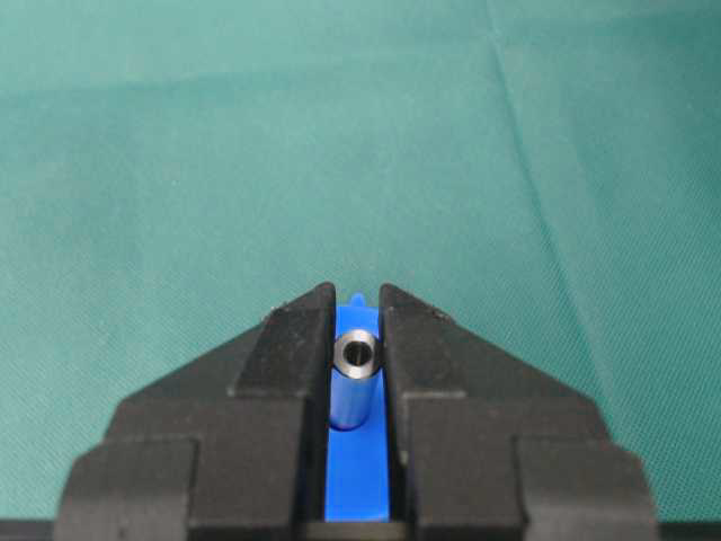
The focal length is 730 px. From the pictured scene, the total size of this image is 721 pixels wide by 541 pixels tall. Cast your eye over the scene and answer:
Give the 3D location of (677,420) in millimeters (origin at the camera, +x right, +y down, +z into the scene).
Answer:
(103, 45, 234)

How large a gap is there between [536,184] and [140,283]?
0.151 metres

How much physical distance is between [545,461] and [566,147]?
8.84 inches

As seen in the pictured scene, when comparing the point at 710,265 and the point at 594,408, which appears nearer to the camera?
the point at 594,408

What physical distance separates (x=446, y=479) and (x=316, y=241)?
0.631 feet

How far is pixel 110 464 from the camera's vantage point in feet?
0.262

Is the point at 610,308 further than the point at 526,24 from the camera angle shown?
No

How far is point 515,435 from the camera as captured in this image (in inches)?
3.38

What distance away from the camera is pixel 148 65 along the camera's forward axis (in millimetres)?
307

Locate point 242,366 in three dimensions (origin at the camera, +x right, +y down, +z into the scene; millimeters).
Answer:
(-16, 12, 106)

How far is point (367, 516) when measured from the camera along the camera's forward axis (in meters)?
0.180

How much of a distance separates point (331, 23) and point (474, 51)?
63mm

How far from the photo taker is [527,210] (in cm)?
27.2

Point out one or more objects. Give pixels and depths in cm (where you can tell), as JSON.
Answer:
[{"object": "blue gear", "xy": [358, 472], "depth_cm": 18.4}, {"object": "shaft", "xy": [356, 378]}]

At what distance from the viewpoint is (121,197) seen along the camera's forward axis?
0.908 feet

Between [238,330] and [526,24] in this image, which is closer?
[238,330]

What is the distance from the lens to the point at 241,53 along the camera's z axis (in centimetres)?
30.9

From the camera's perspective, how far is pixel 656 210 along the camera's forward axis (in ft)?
0.888
